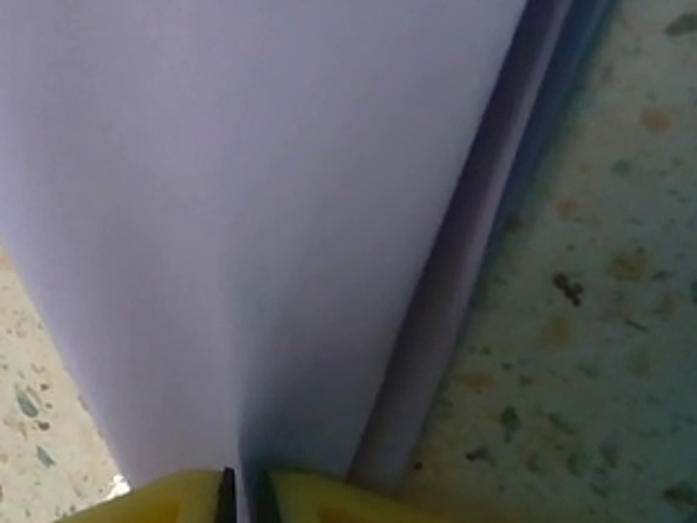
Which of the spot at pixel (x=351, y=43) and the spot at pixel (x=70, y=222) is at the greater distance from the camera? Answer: The spot at pixel (x=70, y=222).
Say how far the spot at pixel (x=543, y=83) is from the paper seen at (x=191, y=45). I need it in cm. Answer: 3 centimeters.
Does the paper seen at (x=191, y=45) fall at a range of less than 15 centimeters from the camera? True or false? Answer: True.
